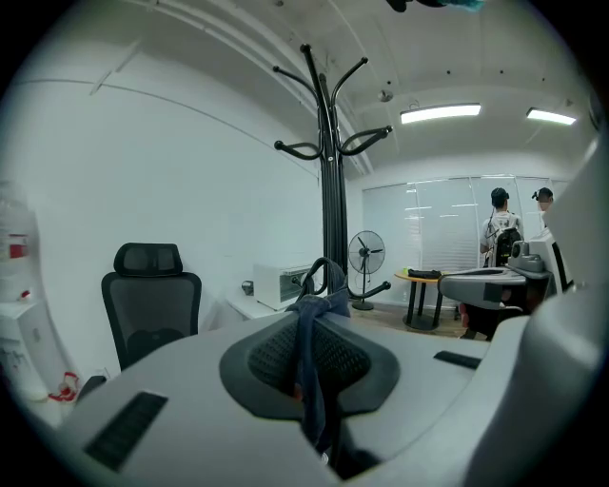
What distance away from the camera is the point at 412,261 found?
2363 mm

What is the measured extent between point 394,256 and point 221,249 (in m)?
2.89

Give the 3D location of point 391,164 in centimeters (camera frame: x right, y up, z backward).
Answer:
(190.0, 169.8, -261.3)

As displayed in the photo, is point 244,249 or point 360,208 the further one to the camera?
point 360,208

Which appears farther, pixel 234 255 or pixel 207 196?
pixel 234 255

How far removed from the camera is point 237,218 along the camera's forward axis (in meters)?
1.11

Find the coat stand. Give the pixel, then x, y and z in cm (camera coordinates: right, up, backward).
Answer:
(328, 190), at (5.6, 11.5, -30.7)

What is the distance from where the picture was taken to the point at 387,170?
2.67m

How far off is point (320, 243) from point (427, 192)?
2.38 m

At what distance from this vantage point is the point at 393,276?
254.9 cm

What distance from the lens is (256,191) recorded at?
49.42 inches

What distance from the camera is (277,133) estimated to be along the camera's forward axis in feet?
4.75

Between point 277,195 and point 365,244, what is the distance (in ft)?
6.70

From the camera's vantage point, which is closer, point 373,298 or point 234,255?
point 234,255

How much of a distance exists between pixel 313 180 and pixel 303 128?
2.792ft

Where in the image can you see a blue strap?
(308, 357)

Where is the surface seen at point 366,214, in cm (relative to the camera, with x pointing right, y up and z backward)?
(136.4, 60.3, -293.8)

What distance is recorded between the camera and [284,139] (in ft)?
5.11

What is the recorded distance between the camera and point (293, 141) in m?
1.69
